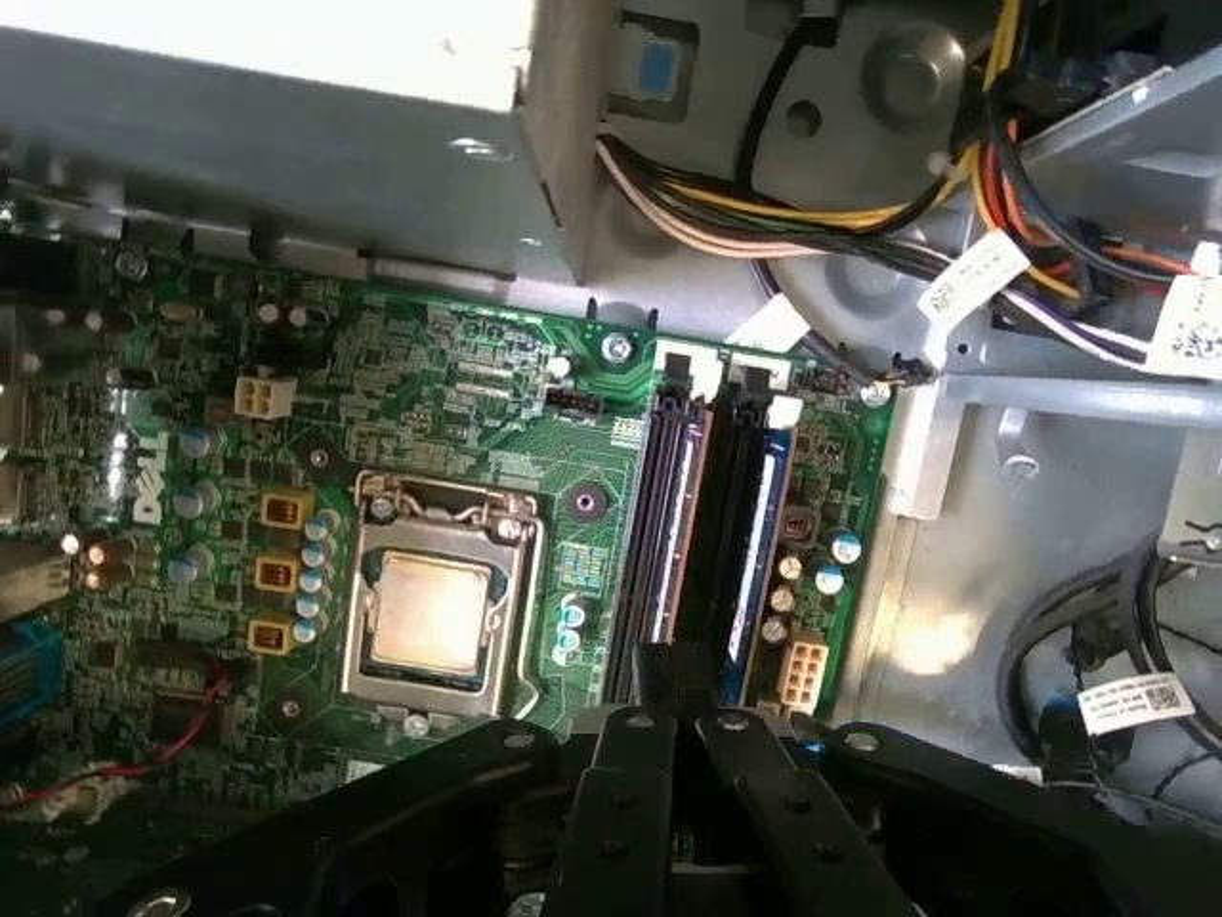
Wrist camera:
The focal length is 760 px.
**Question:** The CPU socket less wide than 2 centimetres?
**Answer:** nope

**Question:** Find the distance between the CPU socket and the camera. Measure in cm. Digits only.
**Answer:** 20.8

